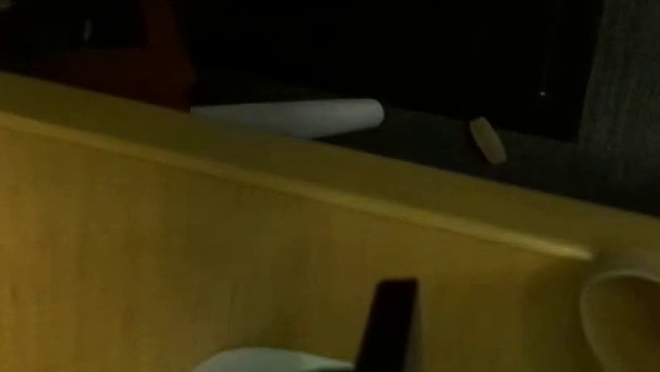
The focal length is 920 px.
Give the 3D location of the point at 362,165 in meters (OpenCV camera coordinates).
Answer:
(0.007, -0.004, 0.205)

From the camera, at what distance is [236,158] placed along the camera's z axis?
20.8 cm

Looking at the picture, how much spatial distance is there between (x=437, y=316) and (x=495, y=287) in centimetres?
1.5

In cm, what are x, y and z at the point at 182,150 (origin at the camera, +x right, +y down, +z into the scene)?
(-3.1, -0.7, 21.0)

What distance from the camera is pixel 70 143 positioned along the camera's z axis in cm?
22.0

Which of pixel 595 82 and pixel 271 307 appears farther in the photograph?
pixel 595 82

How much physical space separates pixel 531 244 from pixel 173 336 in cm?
9.3

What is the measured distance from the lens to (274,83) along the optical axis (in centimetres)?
107.8

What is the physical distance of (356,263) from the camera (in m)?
0.198

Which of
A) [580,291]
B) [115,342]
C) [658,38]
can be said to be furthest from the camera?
[658,38]

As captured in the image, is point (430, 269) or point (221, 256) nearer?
point (430, 269)

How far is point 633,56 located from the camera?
91.0 centimetres

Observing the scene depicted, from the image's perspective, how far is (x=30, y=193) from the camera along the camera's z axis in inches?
9.08

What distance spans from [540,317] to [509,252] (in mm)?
15

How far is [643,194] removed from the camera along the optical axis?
3.075 feet

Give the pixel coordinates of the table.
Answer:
(87, 264)

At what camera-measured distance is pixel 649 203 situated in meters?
0.936

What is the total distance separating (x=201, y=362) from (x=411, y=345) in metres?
0.104
